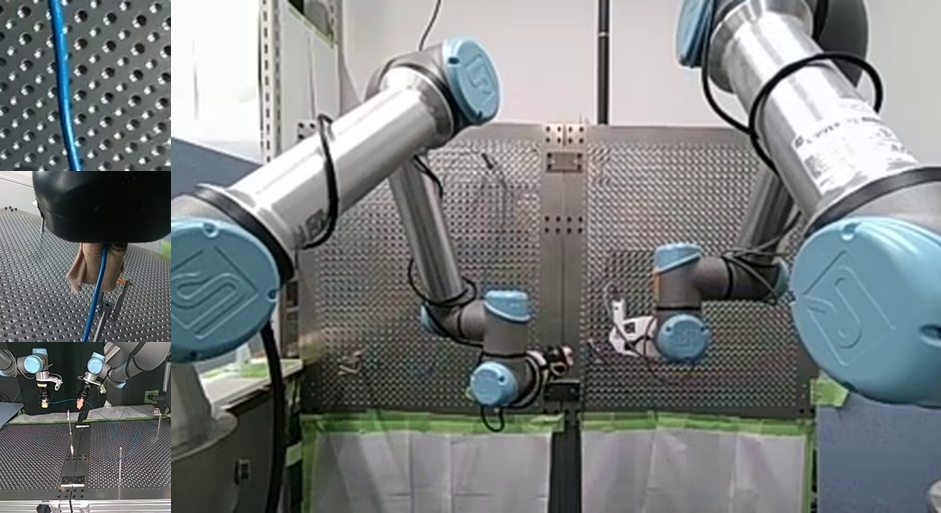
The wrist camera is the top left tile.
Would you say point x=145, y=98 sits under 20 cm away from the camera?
no

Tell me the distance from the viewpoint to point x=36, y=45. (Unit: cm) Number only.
38.2

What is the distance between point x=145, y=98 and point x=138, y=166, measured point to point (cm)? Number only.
5.9

